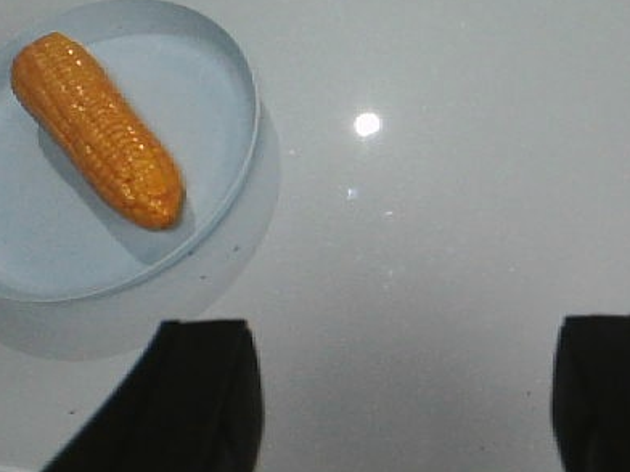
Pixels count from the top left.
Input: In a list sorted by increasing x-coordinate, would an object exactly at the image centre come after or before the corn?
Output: after
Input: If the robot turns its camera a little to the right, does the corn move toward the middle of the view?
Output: no
